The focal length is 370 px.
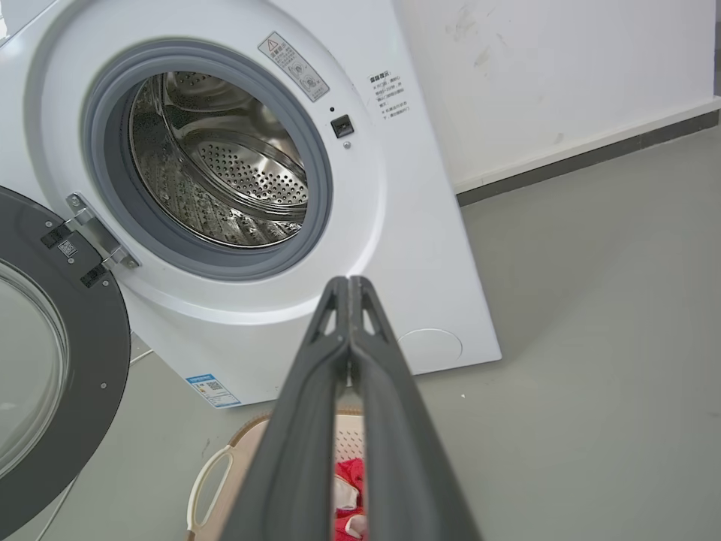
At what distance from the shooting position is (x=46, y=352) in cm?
47.2

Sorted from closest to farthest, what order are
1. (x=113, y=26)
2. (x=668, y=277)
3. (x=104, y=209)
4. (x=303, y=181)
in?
1. (x=113, y=26)
2. (x=104, y=209)
3. (x=668, y=277)
4. (x=303, y=181)

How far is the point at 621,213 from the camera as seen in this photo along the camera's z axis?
2.782 feet

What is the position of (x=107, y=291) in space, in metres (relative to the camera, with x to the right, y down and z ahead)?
(-0.388, 0.032, 0.546)

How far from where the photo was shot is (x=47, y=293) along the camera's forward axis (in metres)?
0.474

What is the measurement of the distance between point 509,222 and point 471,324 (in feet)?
1.581

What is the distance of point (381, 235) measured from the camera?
1.662ft

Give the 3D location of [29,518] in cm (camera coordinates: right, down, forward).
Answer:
(-43.9, 32.9, 45.0)

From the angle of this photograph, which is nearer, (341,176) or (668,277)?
(341,176)

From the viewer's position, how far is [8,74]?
40.8 centimetres

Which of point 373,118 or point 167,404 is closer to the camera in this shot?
point 373,118

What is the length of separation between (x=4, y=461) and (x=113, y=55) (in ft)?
1.715

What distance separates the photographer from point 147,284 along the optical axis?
617 millimetres

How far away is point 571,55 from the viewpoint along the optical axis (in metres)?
0.865

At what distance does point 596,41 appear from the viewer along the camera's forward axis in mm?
847

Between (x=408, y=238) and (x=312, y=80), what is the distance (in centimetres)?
22.9

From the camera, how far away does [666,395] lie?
21.09 inches

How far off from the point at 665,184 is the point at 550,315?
18.43 inches

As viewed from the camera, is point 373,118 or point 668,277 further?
point 668,277

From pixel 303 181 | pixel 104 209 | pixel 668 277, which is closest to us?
pixel 104 209

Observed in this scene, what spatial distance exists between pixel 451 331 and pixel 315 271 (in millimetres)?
242

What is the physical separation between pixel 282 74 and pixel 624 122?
940 mm

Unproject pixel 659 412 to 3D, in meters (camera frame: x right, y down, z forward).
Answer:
(0.417, 0.199, 0.523)
